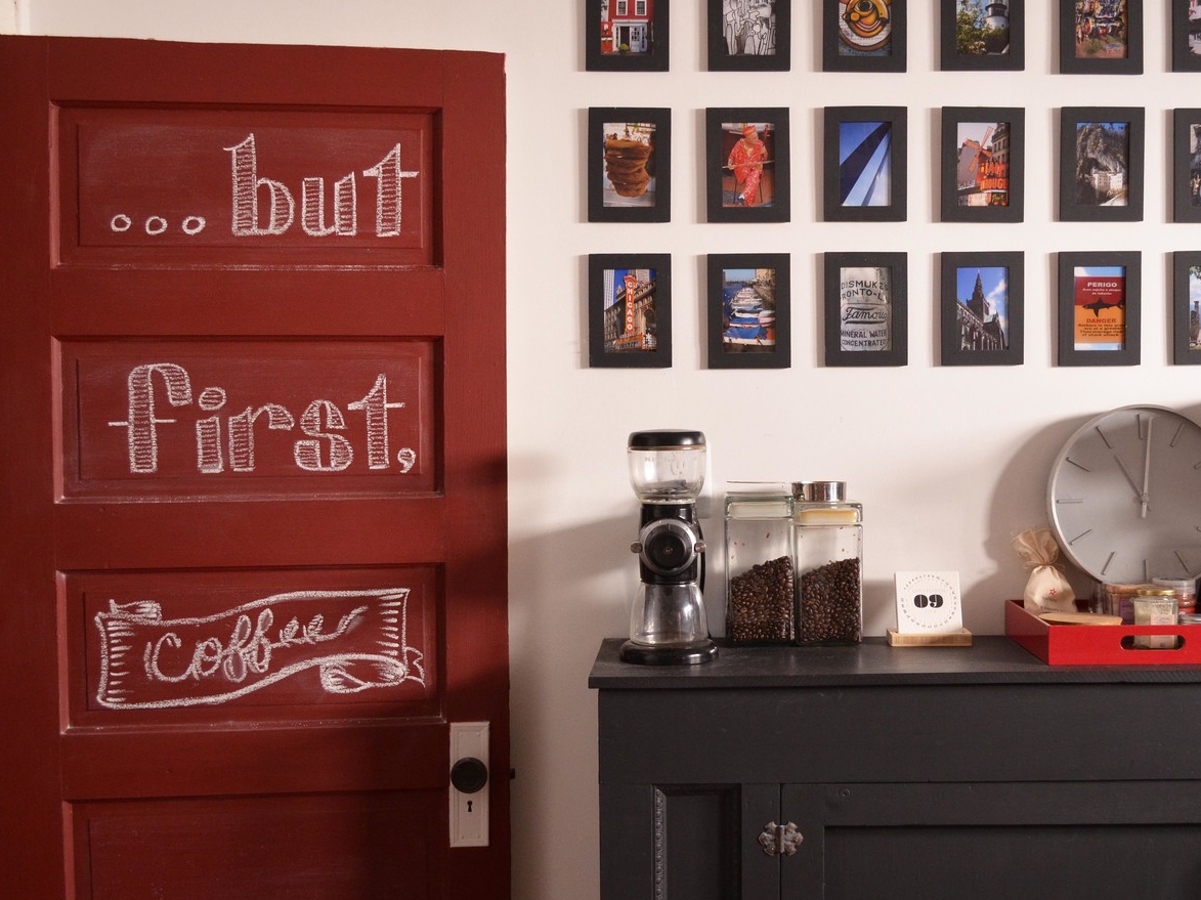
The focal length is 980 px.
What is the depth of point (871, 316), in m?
1.962
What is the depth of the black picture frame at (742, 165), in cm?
194.7
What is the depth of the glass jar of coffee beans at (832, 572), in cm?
185.8
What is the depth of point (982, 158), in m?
1.961
